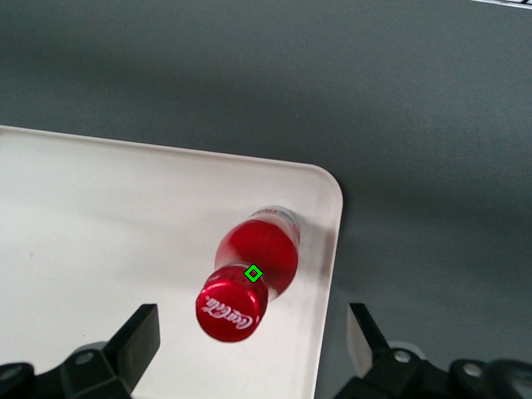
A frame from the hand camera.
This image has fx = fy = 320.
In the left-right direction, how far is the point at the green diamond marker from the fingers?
0.002 meters to the right
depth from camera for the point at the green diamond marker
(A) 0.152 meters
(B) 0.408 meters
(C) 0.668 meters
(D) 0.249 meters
(A) 0.152 meters
